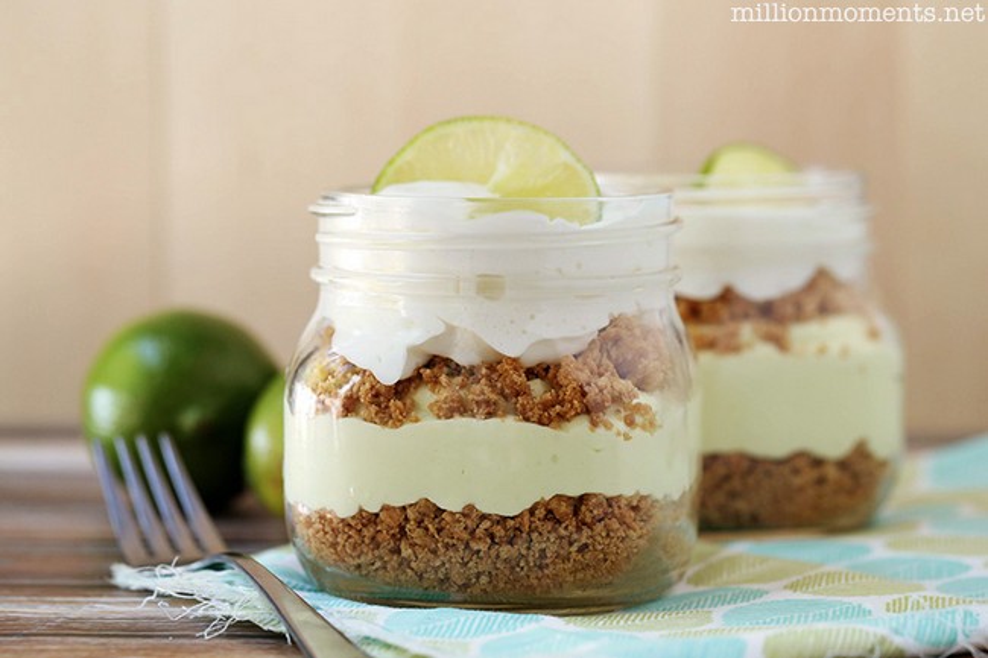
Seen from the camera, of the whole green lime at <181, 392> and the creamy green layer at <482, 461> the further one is the whole green lime.
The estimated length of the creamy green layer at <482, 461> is 82mm.
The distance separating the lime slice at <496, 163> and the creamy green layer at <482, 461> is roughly 64mm.
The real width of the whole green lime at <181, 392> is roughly 42mm.
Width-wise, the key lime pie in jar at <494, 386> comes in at 80mm.
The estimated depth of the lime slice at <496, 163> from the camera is 448mm.
